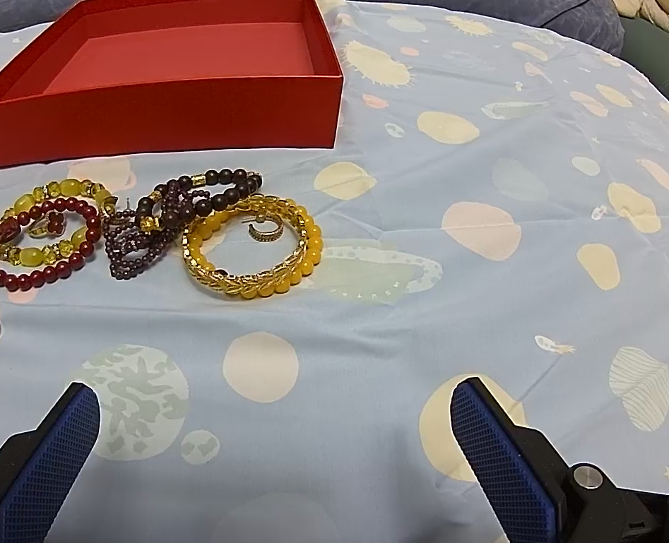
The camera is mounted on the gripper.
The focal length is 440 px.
How far is pixel (228, 174) from where the picture was taken, in millimeters? No need to be exact. Answer in JSON.
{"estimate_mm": 233}
How far back from the lens is pixel (576, 335), in millimeters? No need to be exact. Answer in JSON.
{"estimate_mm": 193}
which of pixel (408, 507) and pixel (451, 152) does the camera see from farther away
Answer in JSON.
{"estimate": "pixel (451, 152)"}
Find the distance between pixel (553, 154) and the camera. (Unit: millimeters) No need to be exact. Answer in JSON.
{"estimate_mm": 296}
Estimate the camera's range to pixel (246, 486). (Unit: millimeters) No need to be exact. Answer in JSON.
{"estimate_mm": 138}
